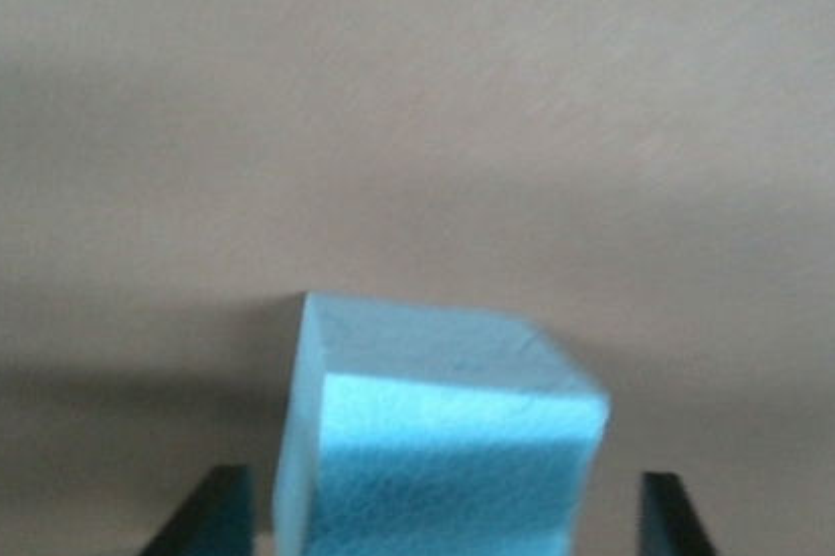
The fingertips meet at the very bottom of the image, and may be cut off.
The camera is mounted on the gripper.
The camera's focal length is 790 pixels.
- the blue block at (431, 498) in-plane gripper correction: 0.2 cm to the left; 1.3 cm up
